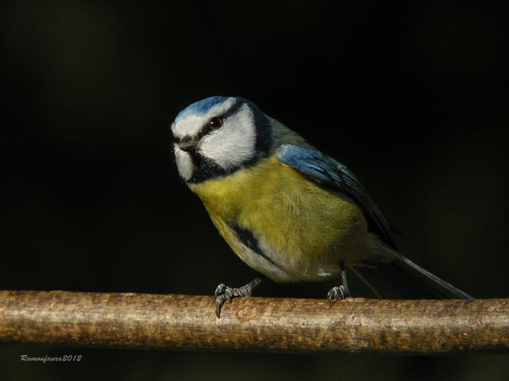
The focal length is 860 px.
From this vantage point, how far off is the blue tit at pixel 288,206? Answer in a sentence. Answer: I'd estimate 24cm.
